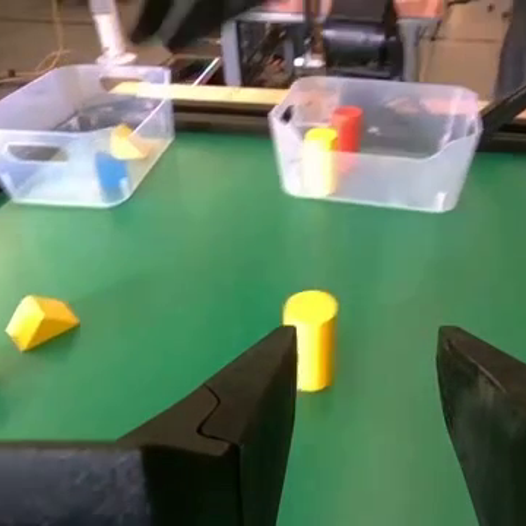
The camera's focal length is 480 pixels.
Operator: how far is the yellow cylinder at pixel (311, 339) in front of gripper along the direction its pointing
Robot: Roughly 14.3 cm
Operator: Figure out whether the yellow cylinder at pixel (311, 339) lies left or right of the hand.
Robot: Left
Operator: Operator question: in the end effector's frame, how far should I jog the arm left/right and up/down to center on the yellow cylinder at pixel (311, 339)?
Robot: Left 2.0 cm; down 7.5 cm
